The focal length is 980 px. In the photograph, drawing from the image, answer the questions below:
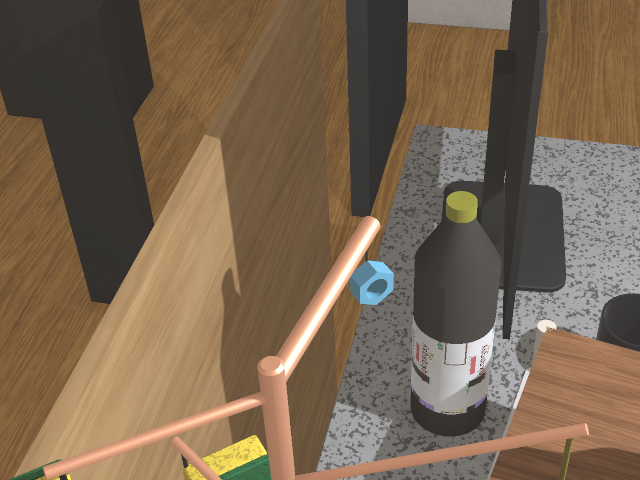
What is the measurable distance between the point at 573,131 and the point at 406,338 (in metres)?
1.90

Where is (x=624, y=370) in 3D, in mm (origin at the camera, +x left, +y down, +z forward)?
(-303, 130, 977)

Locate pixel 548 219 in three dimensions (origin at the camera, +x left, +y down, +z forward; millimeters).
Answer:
(-322, -29, 1387)

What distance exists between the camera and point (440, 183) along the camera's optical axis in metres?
1.48

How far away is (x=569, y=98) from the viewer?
3.10 meters

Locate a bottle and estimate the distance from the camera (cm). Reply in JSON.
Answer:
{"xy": [454, 321], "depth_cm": 100.0}

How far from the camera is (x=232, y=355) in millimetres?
1275

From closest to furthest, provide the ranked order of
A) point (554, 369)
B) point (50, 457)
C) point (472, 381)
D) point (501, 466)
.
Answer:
1. point (50, 457)
2. point (501, 466)
3. point (554, 369)
4. point (472, 381)

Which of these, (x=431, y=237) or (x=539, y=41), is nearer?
(x=539, y=41)

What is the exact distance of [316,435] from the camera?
1.93 m

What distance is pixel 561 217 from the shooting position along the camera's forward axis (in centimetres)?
138.9

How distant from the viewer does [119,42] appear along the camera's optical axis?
116.02 inches

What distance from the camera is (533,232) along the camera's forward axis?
1368 mm

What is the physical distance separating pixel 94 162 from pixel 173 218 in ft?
4.02

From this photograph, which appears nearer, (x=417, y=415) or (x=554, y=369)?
(x=554, y=369)

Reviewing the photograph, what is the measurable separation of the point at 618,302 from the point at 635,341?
0.238 ft

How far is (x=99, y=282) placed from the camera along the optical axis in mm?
2438

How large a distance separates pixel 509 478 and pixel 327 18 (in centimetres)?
285.7
